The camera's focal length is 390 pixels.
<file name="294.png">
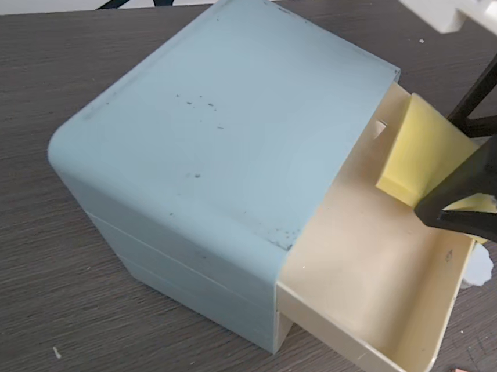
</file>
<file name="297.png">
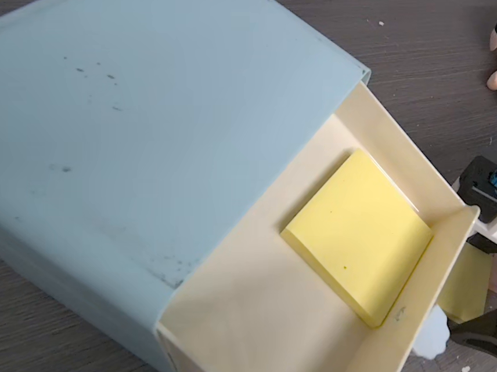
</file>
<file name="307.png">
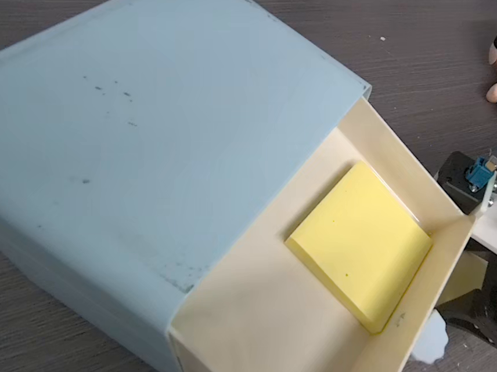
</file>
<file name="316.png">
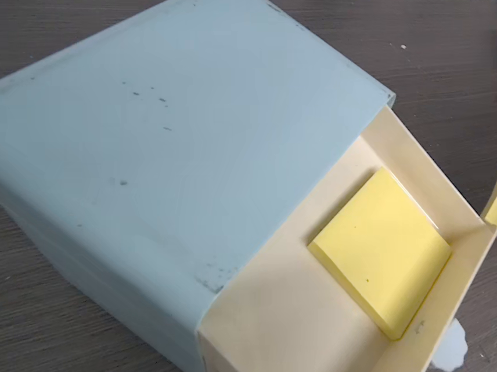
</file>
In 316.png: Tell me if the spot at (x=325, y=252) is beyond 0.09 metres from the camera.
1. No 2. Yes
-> 2
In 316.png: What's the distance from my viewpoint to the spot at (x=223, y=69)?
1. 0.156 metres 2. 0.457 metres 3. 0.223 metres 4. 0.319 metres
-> 3
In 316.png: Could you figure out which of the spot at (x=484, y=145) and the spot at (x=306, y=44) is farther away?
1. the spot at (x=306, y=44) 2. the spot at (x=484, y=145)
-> 2
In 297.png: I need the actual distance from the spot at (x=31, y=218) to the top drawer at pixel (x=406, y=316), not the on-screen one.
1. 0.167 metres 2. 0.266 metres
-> 1
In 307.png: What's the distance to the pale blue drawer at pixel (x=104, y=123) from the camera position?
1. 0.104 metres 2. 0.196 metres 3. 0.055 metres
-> 2
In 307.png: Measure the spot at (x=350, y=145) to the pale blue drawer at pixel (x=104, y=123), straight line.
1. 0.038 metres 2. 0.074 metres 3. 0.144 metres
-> 3
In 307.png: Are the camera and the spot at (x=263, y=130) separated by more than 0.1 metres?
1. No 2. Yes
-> 2
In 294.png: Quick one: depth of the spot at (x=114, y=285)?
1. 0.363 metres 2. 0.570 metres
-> 1
